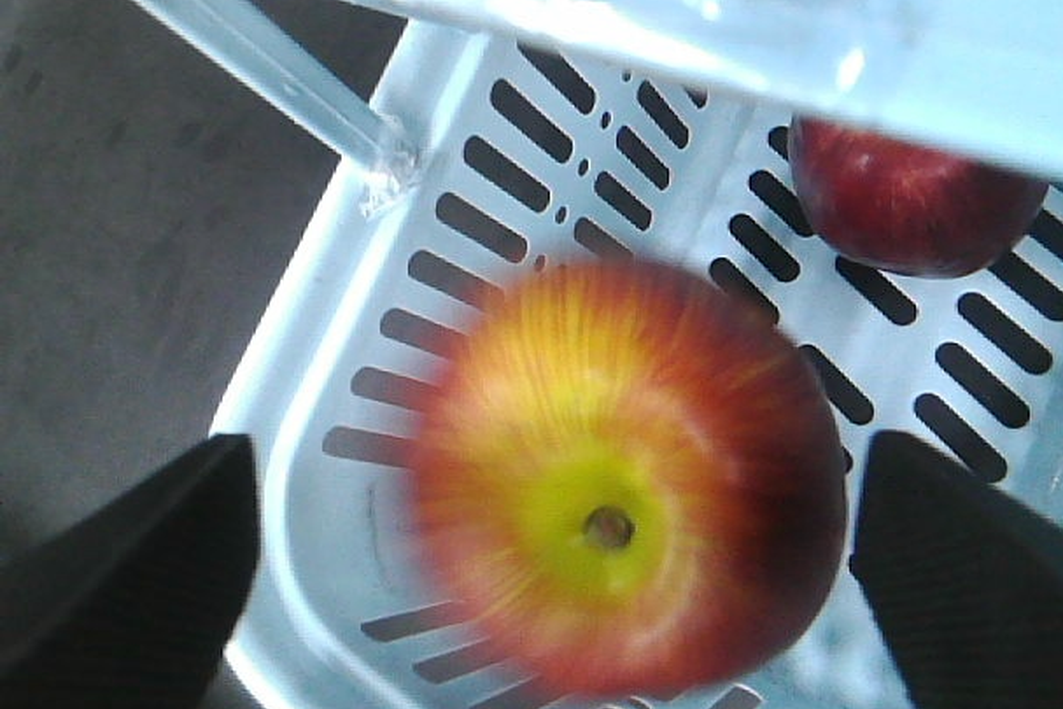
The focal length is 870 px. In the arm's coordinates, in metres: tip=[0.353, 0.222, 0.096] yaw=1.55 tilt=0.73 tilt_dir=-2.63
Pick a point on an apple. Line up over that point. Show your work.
Apple: at (622, 527)
Where the gripper would land: (618, 499)
Gap right in the picture: about 0.000 m
Gap up in the picture: about -0.005 m
Picture right, in the arm's axes = (cos(yaw), sin(yaw)) = (cos(1.55), sin(1.55)) = (0.021, 1.000)
Picture up, in the arm's axes = (-sin(yaw), cos(yaw)) = (-1.000, 0.021)
Move = gap right * picture right + gap up * picture up = 0.000 * (0.021, 1.000) + (-0.005) * (-1.000, 0.021) = (0.005, 0.000) m
New position = tip + move = (0.353, 0.222) + (0.005, 0.000) = (0.358, 0.222) m
Distance to move = sqrt(0.005^2 + 0.000^2) = 0.005 m
Lined up before moving (within 0.02 m)? 0.005 < 0.02, so yes
